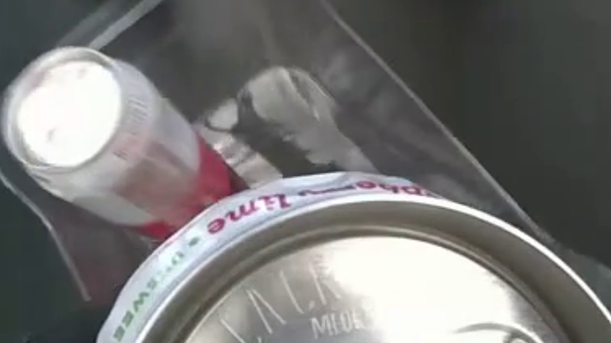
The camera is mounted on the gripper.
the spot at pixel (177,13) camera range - 412 mm.
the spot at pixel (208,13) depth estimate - 408 mm.
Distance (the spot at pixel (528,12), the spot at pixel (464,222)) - 357 mm.
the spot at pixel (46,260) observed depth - 355 mm.
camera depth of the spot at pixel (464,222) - 63 mm.
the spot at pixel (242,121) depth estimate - 369 mm.
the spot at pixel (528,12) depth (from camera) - 376 mm.
